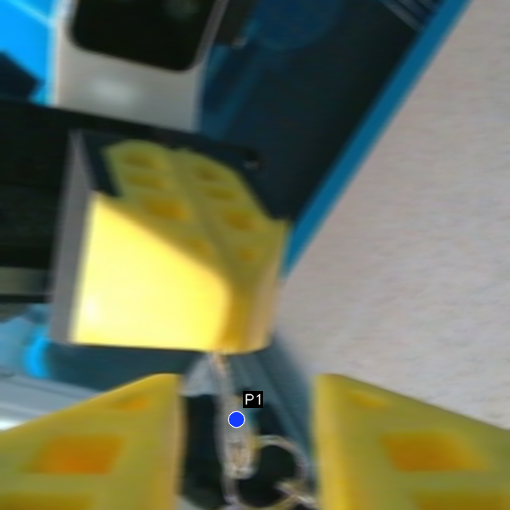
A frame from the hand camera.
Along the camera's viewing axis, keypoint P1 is 50.1 cm out.
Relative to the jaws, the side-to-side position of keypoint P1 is 0.5 cm to the left.
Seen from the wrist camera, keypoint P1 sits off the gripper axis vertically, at 33.4 cm down.
